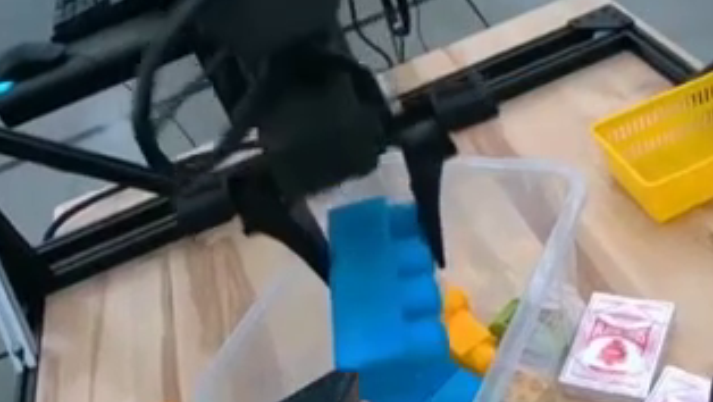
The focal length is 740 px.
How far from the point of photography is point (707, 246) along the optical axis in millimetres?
593

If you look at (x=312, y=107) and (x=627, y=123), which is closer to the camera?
(x=312, y=107)

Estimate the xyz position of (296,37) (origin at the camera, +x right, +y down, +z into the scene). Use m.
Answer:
(-0.023, -0.067, 0.322)

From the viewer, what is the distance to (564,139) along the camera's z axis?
0.77 meters

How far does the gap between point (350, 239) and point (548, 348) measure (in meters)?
0.19

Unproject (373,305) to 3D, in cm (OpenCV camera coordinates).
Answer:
(1.0, 5.7, 39.9)

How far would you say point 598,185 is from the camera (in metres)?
0.70

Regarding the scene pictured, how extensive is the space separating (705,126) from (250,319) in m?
0.48

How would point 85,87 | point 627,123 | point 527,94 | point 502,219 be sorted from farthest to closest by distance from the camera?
point 85,87 → point 527,94 → point 627,123 → point 502,219

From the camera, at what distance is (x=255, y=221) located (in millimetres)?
414

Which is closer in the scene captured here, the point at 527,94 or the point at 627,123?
the point at 627,123

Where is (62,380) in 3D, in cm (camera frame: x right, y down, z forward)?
(-27.9, 17.4, 74.4)

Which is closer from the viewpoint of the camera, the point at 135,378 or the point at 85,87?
the point at 135,378

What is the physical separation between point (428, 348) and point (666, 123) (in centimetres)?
43.3

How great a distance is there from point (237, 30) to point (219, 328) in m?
0.46

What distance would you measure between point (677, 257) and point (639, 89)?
26.6 centimetres

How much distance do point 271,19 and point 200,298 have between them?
49.5cm

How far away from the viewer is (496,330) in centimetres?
57.3

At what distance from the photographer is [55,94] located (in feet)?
4.04

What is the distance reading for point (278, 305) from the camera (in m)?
0.52

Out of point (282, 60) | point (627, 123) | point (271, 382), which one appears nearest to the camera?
point (282, 60)

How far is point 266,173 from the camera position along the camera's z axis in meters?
0.41

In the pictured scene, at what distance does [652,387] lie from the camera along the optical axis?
1.628 ft
